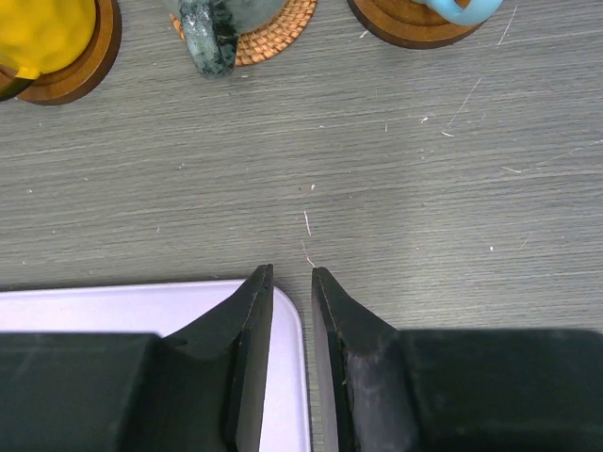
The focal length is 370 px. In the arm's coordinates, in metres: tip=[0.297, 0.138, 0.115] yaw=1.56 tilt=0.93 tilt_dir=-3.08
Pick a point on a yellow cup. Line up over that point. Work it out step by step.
Yellow cup: pixel (44, 33)
Where the gripper would land: (308, 264)
Error right in the picture ≈ -0.157 m
Error up in the picture ≈ 0.140 m
Picture right, in the arm's axes = (cos(yaw), sin(yaw)) = (cos(1.56), sin(1.56)) = (0.011, 1.000)
Picture up, in the arm's axes = (-sin(yaw), cos(yaw)) = (-1.000, 0.011)
Move = error right × picture right + error up × picture up = -0.157 × (0.011, 1.000) + 0.140 × (-1.000, 0.011) = (-0.142, -0.155) m
Target = tip + move = (0.297, 0.138) + (-0.142, -0.155) = (0.155, -0.017) m
Distance to move = √((-0.142)² + (-0.155)²) = 0.210 m
Lined up before the move (within 0.02 m)? 0.210 ≥ 0.02, so no
